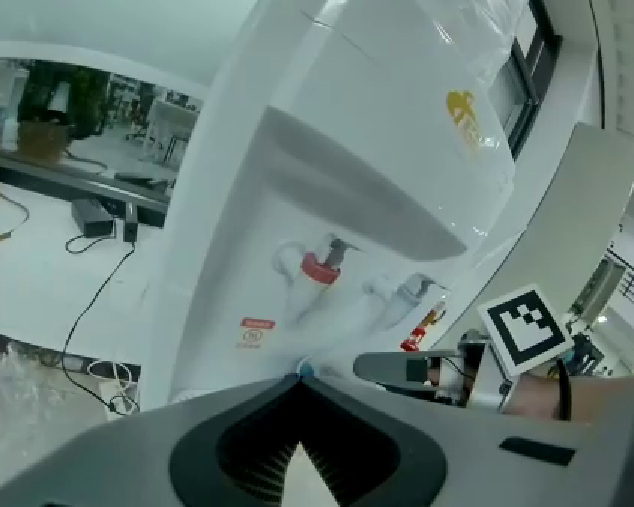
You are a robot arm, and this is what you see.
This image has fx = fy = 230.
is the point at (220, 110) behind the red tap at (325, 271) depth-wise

no

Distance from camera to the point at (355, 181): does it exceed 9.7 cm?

yes

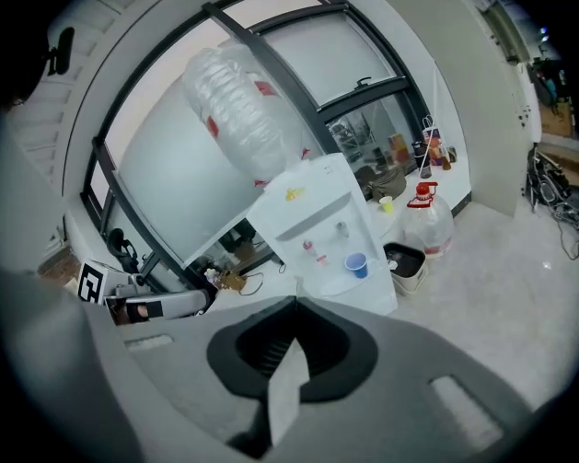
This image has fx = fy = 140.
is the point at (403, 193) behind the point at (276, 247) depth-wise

yes

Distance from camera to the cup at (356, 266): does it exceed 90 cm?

no

